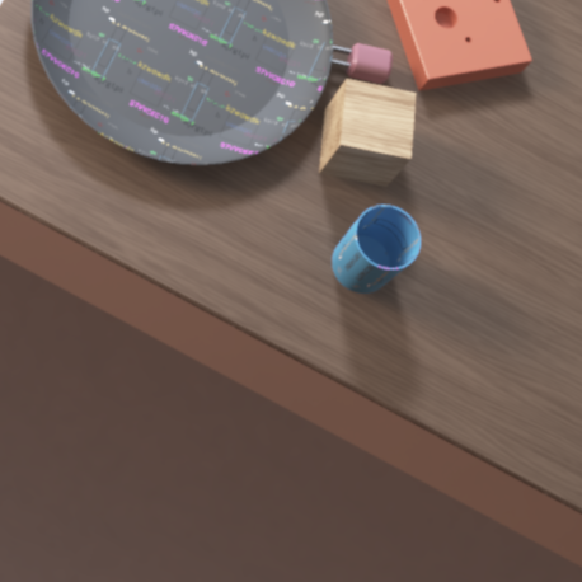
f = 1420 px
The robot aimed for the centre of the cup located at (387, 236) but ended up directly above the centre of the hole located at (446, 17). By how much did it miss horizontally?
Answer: 228 mm
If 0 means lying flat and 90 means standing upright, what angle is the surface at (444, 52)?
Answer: 0 degrees
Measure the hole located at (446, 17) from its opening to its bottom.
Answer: 10 mm
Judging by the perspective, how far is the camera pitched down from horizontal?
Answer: 66 degrees
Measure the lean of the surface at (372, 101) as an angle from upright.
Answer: 90 degrees
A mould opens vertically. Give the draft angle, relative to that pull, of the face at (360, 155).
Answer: 1 degree
